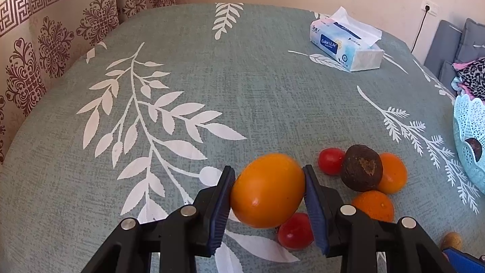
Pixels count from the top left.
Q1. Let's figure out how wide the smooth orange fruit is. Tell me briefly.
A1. roughly 3.6cm

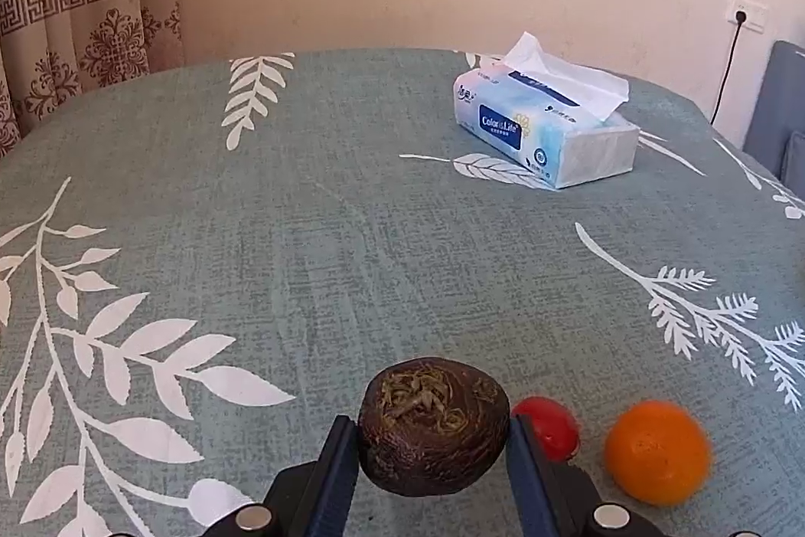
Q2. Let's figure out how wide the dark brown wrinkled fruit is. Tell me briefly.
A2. roughly 3.9cm

